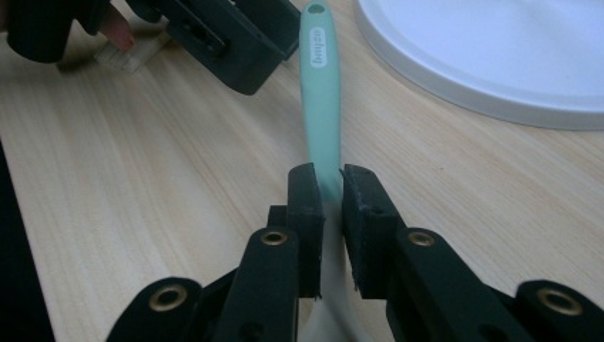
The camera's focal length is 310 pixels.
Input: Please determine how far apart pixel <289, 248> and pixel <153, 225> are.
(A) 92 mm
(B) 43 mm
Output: A
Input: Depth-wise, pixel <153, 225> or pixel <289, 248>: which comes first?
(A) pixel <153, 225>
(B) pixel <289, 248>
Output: B
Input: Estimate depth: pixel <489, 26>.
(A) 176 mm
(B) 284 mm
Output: A
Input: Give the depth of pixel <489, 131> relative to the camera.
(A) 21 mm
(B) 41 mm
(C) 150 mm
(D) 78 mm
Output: C
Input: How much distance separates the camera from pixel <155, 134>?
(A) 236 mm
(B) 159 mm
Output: B
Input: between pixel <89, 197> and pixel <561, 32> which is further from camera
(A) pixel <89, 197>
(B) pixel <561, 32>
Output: B
